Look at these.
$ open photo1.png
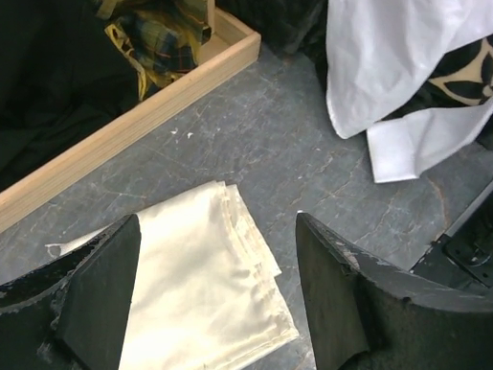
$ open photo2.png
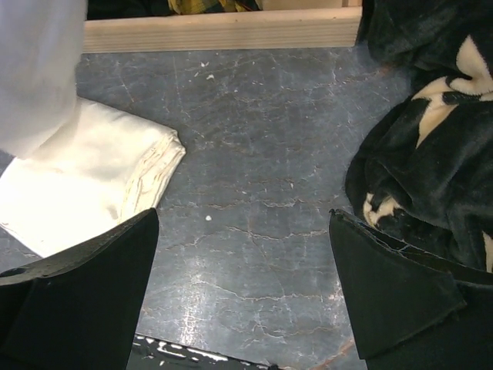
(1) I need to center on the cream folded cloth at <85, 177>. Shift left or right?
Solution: Left.
